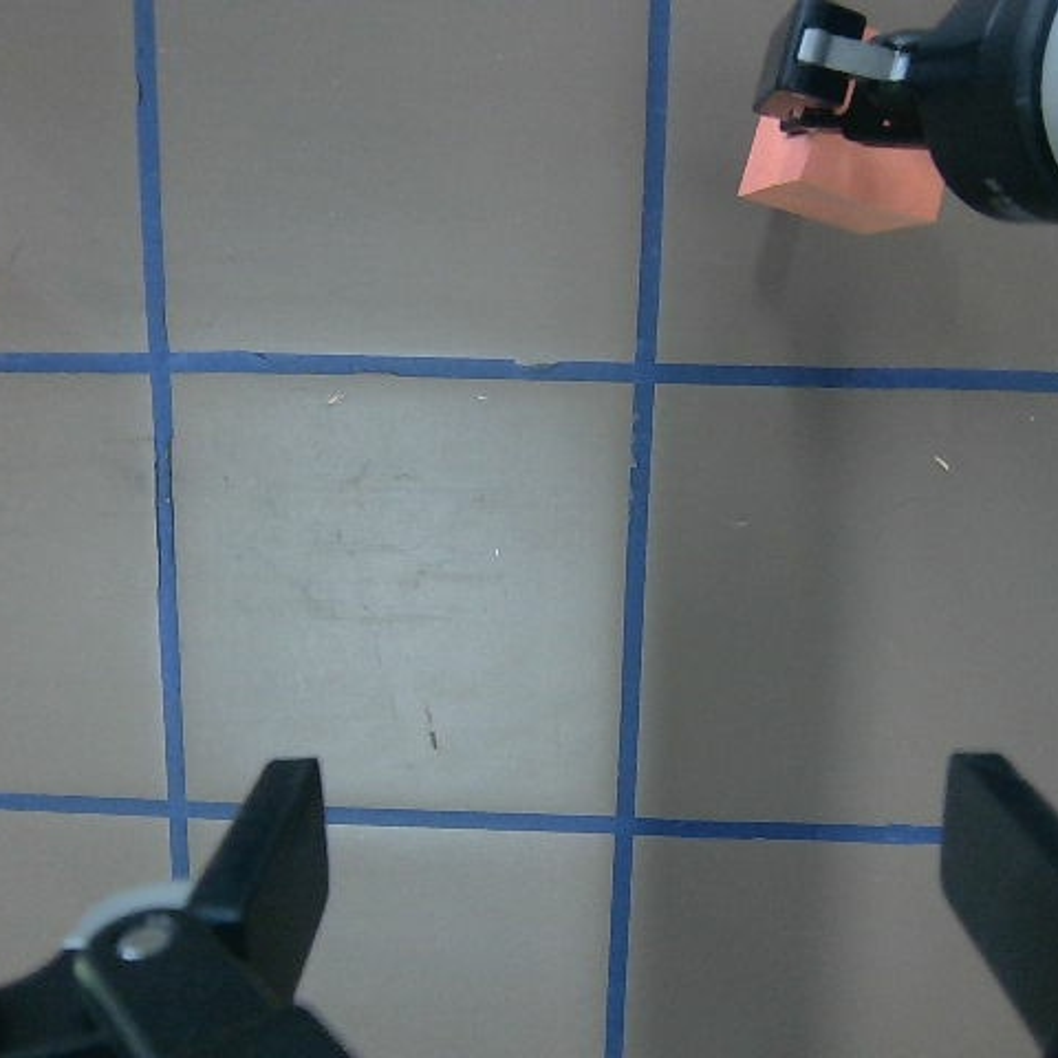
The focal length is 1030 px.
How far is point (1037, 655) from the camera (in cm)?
52.3
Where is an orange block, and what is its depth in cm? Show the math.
Pixel: (860, 188)
Opposite edges: (748, 161), (939, 202)
Size in the image = √((939 − 748)² + (202 − 161)²) = 195 px
Actual size ≈ 7.4 cm
Depth = focal length × actual size ÷ size in the image = 1030 × 7.4 ÷ 195 = 39.1 cm
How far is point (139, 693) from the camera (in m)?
0.54
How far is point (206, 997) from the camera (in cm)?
9.0
